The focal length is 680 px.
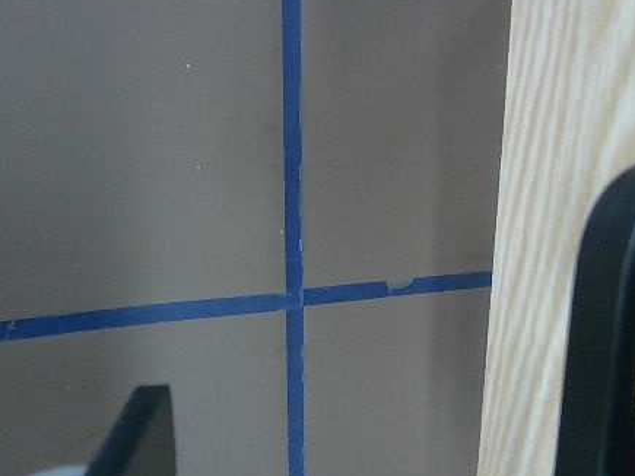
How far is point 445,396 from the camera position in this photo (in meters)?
0.410

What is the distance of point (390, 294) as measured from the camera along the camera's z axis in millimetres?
385

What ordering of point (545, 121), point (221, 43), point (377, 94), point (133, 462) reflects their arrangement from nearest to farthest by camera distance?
point (133, 462) < point (545, 121) < point (221, 43) < point (377, 94)

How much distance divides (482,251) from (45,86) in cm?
24.8

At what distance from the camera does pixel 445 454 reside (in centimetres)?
41.9

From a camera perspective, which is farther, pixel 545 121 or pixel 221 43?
pixel 221 43

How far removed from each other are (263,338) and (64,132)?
144 millimetres

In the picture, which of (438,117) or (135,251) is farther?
(438,117)

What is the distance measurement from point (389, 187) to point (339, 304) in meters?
0.070

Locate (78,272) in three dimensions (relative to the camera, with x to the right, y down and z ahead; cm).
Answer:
(-11.6, 1.7, 33.1)

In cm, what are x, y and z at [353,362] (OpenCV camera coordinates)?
(2.1, 7.1, 38.7)

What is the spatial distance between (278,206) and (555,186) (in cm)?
17.3

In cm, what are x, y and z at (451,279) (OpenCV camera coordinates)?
(7.8, 2.4, 39.6)

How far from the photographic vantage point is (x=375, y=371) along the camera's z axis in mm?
393

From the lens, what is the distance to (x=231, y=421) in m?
0.371

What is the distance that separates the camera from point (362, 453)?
1.315ft

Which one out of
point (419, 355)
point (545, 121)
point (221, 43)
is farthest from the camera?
point (419, 355)

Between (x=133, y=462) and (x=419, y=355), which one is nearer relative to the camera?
(x=133, y=462)

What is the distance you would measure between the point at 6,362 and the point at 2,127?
112 mm

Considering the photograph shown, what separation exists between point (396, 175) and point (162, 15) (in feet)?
0.475

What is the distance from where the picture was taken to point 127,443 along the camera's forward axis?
0.120m

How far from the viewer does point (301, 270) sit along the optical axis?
1.201 ft

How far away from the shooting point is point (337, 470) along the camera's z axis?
1.307 feet
